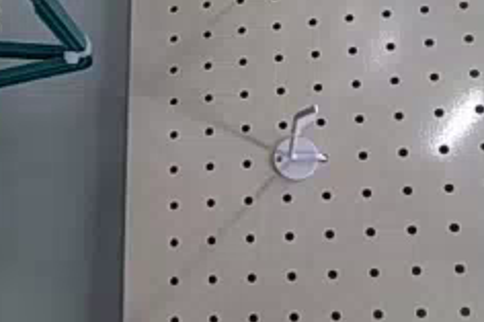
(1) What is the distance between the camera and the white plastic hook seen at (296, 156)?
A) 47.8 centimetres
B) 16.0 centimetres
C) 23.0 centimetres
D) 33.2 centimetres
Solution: D) 33.2 centimetres
